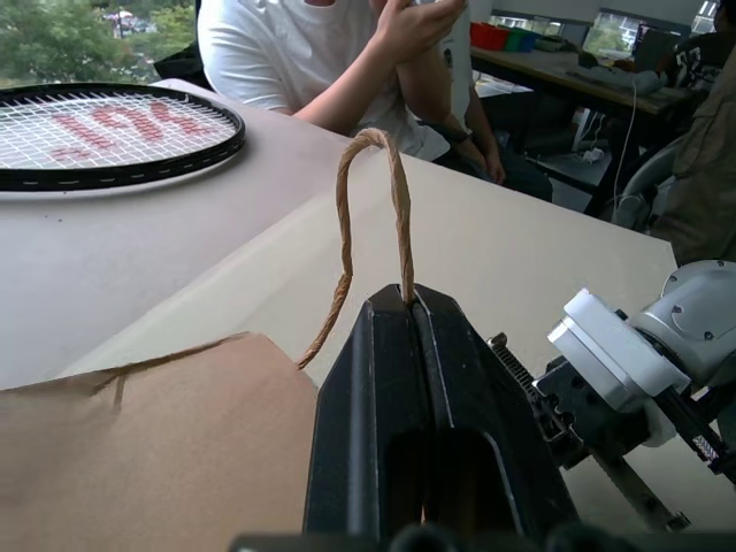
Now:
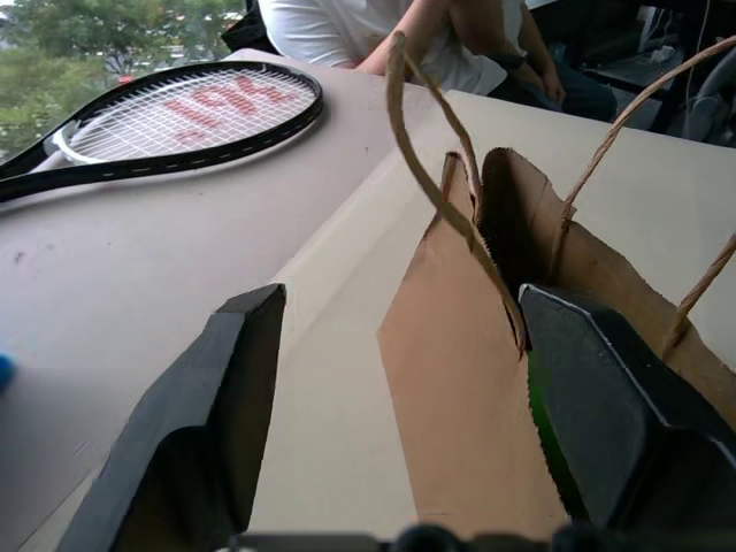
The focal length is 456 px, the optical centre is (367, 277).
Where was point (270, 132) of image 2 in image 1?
[171, 162]
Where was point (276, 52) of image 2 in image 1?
[209, 87]
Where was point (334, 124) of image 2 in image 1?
[251, 164]
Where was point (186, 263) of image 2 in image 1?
[2, 303]
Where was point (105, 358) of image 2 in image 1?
out of view
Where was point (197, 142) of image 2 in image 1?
[76, 160]
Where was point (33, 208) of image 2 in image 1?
out of view
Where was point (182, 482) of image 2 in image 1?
on the gripper
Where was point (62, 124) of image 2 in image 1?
out of view
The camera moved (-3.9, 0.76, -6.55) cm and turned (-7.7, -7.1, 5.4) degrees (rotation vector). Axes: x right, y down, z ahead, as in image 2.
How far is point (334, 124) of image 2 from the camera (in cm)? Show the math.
Same point in image 1: (251, 164)
Lens distortion: small
Corrected for the turn = (251, 164) rotated by (7.7, 7.1, -5.4) degrees = (293, 109)
Parallax in x = 293 − 334 = -41 px
Pixels from centre = 293 − 367 = -74 px
Depth = (focal length × move right − pixels from centre × move ahead) / parallax = (456 × (-3.9) − (-74) × (-6.55)) / (-41) = (-1778.4 − 484.7) / (-41) = -2263.1 / (-41) = 55.2 cm
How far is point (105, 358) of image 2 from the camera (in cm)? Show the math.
Same point in image 1: out of view, so can't triangulate
Depth by eye ≈ 28.8 cm
